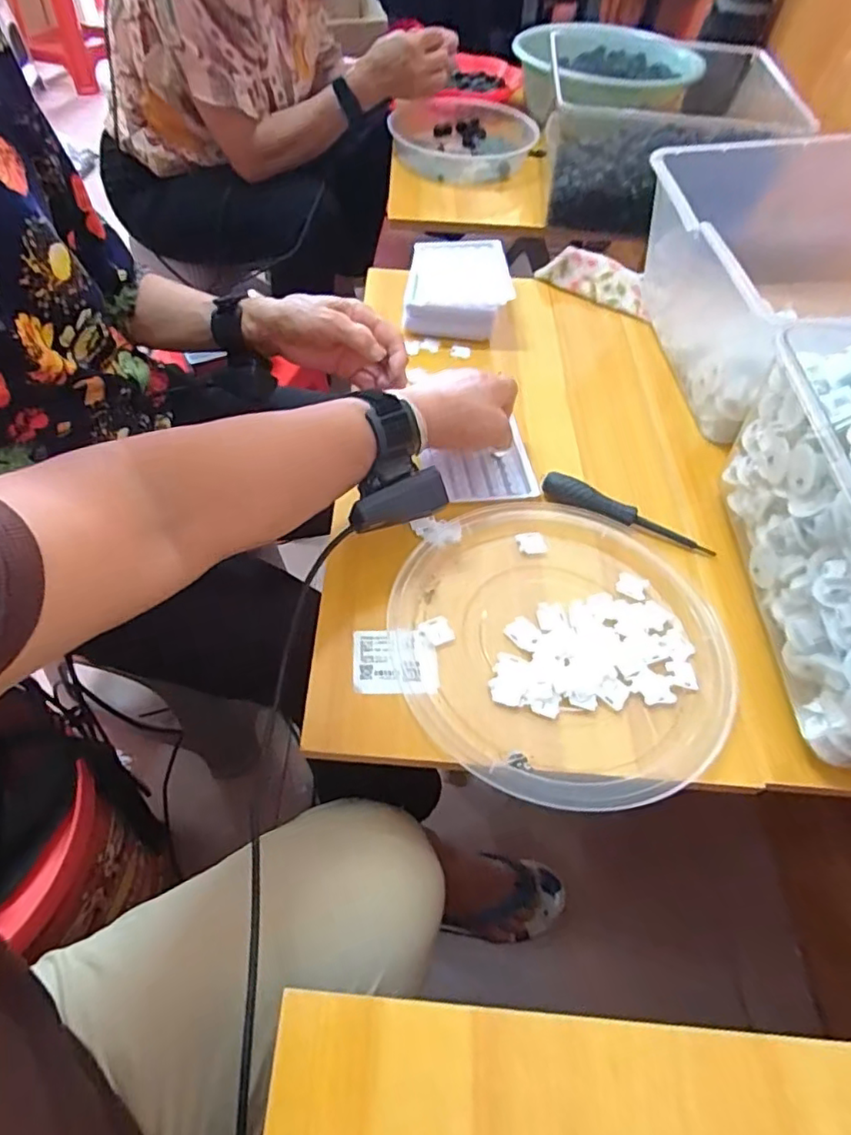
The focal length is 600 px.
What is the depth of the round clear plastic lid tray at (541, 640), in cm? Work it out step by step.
Endpoints: (387, 627), (723, 629)
Physical size ≈ 24.2 cm
Apparent size = √((723 − 387)² + (629 − 627)²) = 336 px
Depth = focal length × physical size / apparent size = 600 × 24.2 / 336 = 43.2 cm
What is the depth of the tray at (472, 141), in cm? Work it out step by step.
Endpoints: (389, 132), (539, 132)
Physical size ≈ 23.3 cm
Apparent size = 539 − 389 = 150 px
Depth = focal length × physical size / apparent size = 600 × 23.3 / 150 = 93.2 cm
